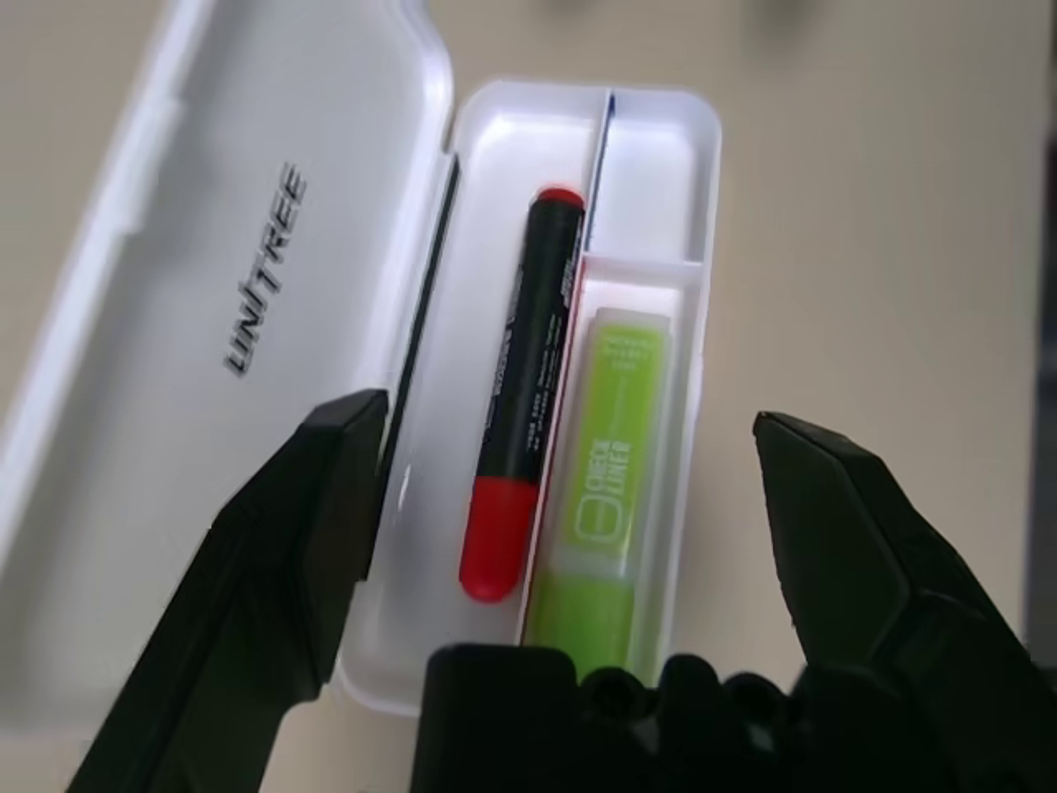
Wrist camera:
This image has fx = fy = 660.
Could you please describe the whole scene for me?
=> An open white plastic case with several compartments rests on a plain beige surface. Inside it are a black marker with red ends and a lime-green highlighter. Dark gripper parts are visible at the bottom and lower sides of the view.
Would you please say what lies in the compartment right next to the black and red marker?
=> A lime-green highlighter lies in the compartment to the right of the marker.
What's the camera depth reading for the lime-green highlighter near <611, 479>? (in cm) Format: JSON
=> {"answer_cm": 17.9}
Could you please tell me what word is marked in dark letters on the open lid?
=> UNITREE
